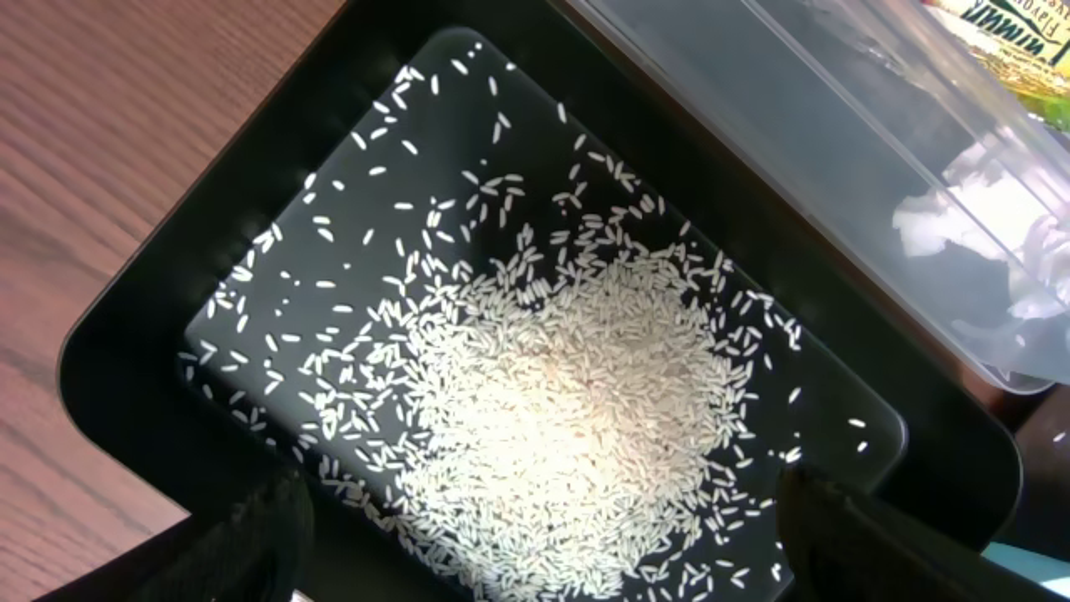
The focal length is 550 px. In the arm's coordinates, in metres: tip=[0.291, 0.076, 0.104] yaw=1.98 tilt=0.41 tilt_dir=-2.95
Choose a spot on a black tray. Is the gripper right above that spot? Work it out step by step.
Black tray: pixel (953, 484)
Where the gripper would land: (508, 374)
Gap right in the image ≈ 0.165 m
Gap up in the image ≈ -0.038 m
Image right, in the arm's axes = (cos(yaw), sin(yaw)) = (cos(1.98), sin(1.98)) = (-0.398, 0.917)
Image up, in the arm's axes = (-sin(yaw), cos(yaw)) = (-0.917, -0.398)
Move = gap right · image right + gap up · image up = 0.165 · (-0.398, 0.917) + (-0.038) · (-0.917, -0.398) = (-0.031, 0.166) m
Target = tip + move = (0.291, 0.076) + (-0.031, 0.166) = (0.260, 0.242) m
Distance to move = √((-0.031)² + 0.166²) = 0.169 m
Lined up (within 0.02 m)? 0.169 ≥ 0.02, so no
